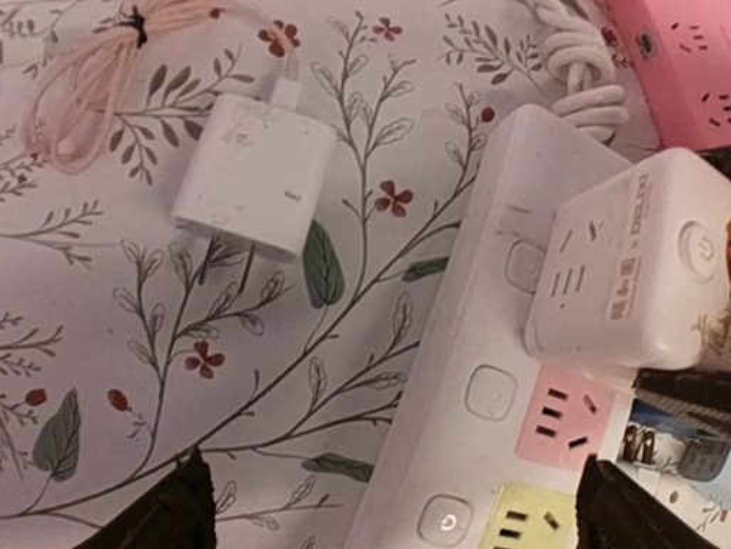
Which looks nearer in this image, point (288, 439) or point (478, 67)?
point (288, 439)

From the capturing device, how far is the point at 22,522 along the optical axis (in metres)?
0.13

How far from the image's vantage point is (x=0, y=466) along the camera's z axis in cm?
13.0

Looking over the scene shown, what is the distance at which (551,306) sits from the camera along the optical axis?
131mm

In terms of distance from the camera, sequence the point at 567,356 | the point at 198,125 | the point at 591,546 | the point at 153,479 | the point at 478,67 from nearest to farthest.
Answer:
the point at 591,546 → the point at 567,356 → the point at 153,479 → the point at 198,125 → the point at 478,67

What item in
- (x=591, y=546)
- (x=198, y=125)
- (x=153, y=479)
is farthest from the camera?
(x=198, y=125)

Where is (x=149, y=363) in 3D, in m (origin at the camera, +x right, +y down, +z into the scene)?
(-0.071, 0.030, 0.148)

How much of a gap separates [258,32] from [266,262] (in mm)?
92

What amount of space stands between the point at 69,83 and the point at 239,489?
0.522 ft

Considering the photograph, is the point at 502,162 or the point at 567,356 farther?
the point at 502,162

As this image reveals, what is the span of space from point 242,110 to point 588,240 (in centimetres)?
10.8

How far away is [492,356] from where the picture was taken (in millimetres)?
142

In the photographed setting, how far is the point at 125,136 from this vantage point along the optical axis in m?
0.16

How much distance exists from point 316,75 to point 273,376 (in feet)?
0.37

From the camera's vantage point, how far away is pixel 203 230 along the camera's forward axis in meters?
0.14

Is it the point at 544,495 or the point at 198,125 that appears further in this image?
the point at 198,125

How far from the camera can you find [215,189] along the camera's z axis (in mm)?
135

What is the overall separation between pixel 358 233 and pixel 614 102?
128 millimetres

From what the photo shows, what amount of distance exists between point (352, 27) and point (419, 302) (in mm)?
114

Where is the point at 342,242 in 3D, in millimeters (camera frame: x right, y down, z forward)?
(-8, -11, 169)

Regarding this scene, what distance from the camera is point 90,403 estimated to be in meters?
0.14

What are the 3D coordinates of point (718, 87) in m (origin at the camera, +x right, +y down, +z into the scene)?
(0.177, -0.092, 0.187)

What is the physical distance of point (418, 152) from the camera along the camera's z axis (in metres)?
0.18
